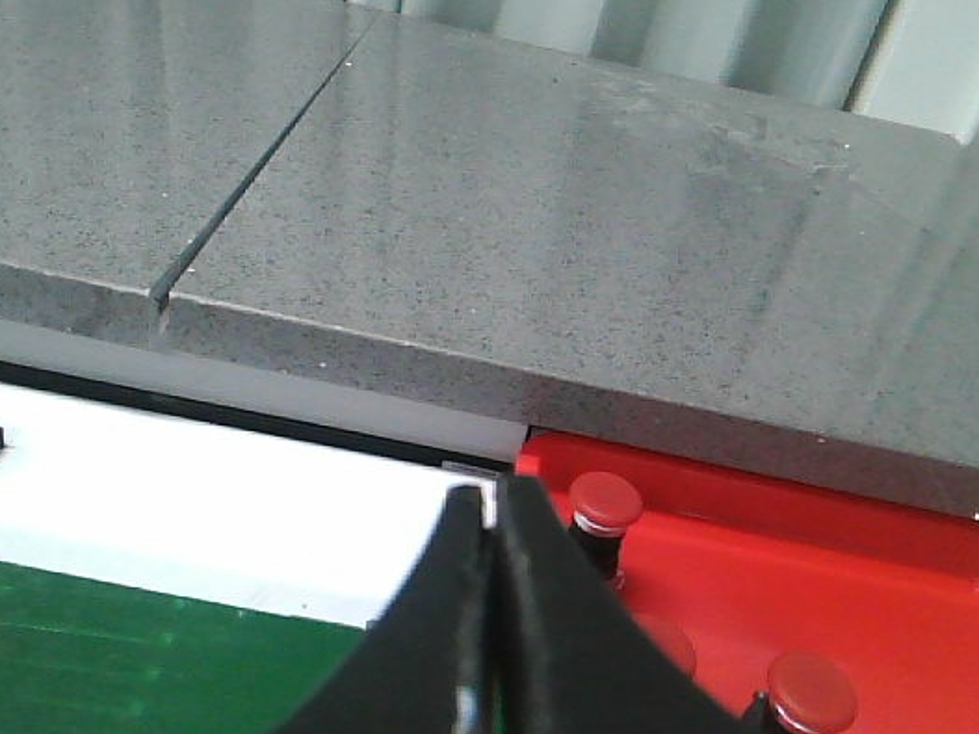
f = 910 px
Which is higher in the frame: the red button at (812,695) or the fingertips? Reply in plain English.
In the frame, the fingertips appear higher than the red button at (812,695).
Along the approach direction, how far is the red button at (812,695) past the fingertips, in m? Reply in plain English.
Along where the gripper points, the separation between its tips and the red button at (812,695) is 0.212 m.
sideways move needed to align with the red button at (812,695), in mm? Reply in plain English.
The lateral offset of the red button at (812,695) from the gripper fingertips is 134 mm to the right.
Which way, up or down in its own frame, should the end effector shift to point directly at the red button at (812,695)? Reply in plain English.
For pointing at the red button at (812,695), the required vertical shift in the gripper's frame is down.
